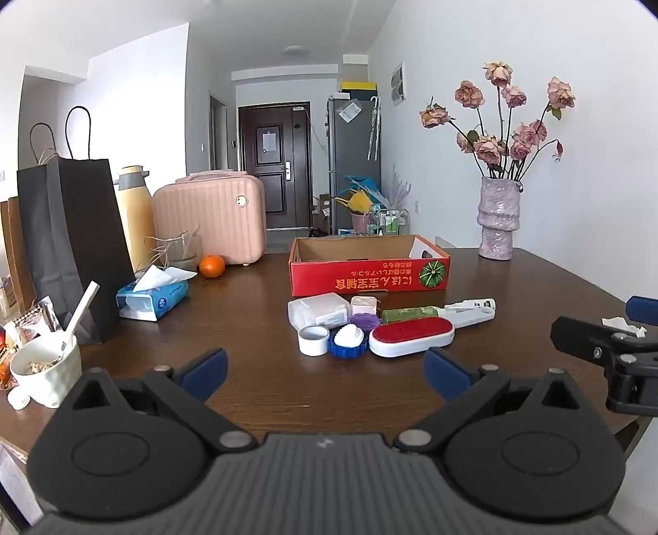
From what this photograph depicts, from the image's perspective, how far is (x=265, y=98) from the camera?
172.38 inches

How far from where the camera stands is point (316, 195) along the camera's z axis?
4.972 metres

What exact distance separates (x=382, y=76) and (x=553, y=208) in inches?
106.08

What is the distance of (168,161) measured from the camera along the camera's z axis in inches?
102.56

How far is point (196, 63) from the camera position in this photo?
2.564 metres

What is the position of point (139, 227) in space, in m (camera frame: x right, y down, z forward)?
(-0.523, -0.131, 0.739)

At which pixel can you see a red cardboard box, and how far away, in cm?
[368, 278], 60.7 cm

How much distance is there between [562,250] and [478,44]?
39.53 inches

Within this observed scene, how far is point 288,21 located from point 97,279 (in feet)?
11.179

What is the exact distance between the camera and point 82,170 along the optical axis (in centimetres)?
40.9

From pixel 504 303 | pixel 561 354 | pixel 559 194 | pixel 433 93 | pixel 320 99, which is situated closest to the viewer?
pixel 561 354

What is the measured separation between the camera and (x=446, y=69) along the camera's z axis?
1.360 m

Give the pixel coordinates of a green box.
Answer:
(409,315)

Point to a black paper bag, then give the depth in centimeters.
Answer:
(74, 247), 37.2 centimeters

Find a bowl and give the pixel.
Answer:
(47, 374)

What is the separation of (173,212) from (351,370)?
625 mm

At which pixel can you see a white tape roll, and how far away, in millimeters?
(313, 340), 445 millimeters

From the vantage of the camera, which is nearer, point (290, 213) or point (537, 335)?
point (537, 335)

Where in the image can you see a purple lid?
[364, 320]

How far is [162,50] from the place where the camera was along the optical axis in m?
2.192

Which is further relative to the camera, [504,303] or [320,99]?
[320,99]

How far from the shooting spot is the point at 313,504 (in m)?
0.041

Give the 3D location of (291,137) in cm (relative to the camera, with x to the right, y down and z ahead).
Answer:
(-57.7, -223.8, 465.9)
